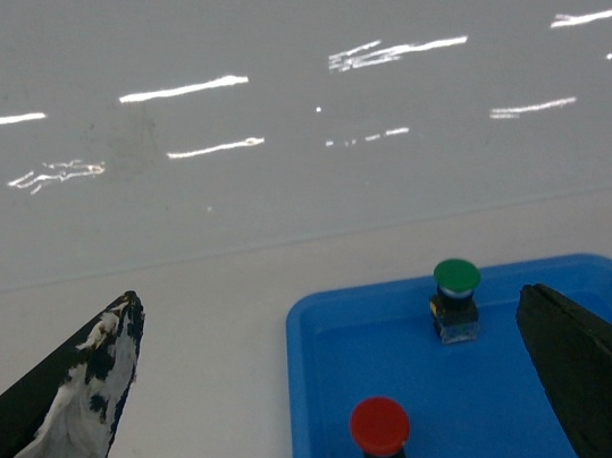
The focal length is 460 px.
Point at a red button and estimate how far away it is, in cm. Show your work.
Position in the image: (380, 424)
Edge pixels: (350, 429), (410, 429)
Span in pixels = 410 − 350 = 60 px
Real span ≈ 3.8 cm
Depth = focal length × real span / span in pixels = 460 × 3.8 / 60 = 29.1 cm
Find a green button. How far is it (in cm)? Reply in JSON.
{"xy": [455, 276], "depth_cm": 38.9}
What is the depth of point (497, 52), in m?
0.559
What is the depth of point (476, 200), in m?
0.596
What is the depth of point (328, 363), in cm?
42.2
